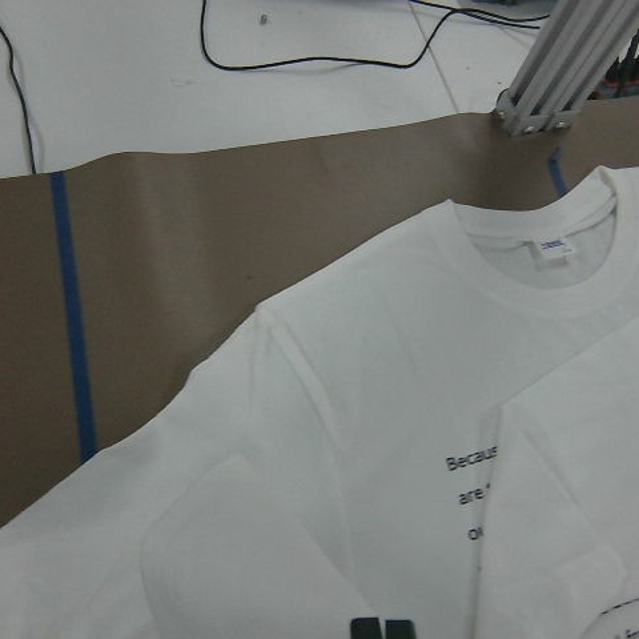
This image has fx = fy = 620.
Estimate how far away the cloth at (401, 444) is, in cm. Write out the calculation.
True span ≈ 21.5 cm
Edges: (274, 295), (481, 537)
Apparent span = √((481 − 274)² + (537 − 295)²) = 318 px
Distance from the camera = focal length × true span / apparent span = 620 × 21.5 / 318 = 41.9 cm
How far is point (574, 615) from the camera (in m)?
0.399
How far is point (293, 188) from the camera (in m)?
0.479
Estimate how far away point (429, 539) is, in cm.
39.9
